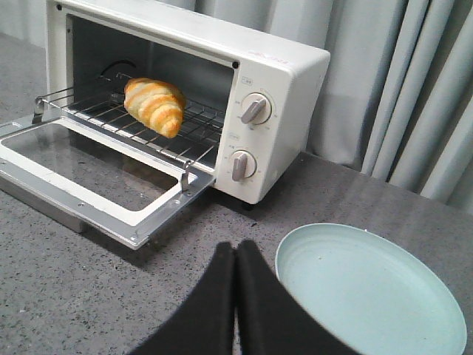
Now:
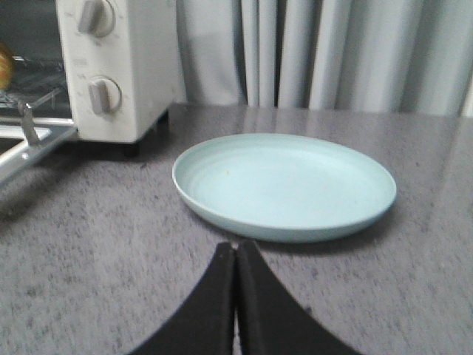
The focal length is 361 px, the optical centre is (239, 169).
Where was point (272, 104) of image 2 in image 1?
[384, 176]
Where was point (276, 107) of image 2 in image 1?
[387, 182]
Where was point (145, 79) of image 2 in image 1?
[278, 156]
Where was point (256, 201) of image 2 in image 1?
[337, 302]
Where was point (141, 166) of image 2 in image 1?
[252, 224]
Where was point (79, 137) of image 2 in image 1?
[215, 186]
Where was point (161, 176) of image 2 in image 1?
[265, 242]
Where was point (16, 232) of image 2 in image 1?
[157, 263]
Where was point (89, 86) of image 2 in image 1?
[235, 158]
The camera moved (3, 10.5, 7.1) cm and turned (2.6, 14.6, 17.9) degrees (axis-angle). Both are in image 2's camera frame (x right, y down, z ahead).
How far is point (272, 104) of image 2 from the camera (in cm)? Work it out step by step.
Same point in image 1: (384, 176)
Lens distortion: small
With the camera's turn undone = (384, 176) rotated by (-2.6, -14.6, -17.9) degrees = (284, 163)
Parallax in y = 163 - 104 = 59 px
Pixels from centre = 163 - 169 = -6 px
Depth = (focal length × move down - pixels from centre × move ahead) / parallax = (361 × 10.5 - (-6) × 7.1) / 59 = (3790.5 - (-42.6)) / 59 = 3833.1 / 59 = 65.0 cm
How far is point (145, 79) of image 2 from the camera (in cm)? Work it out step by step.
Same point in image 1: (278, 156)
Lens distortion: small
With the camera's turn undone = (278, 156) rotated by (-2.6, -14.6, -17.9) degrees = (184, 175)
Parallax in y = 175 - 79 = 96 px
Pixels from centre = 175 - 169 = 6 px
Depth = (focal length × move down - pixels from centre × move ahead) / parallax = (361 × 10.5 - 6 × 7.1) / 96 = (3790.5 - 42.6) / 96 = 3747.9 / 96 = 39.0 cm
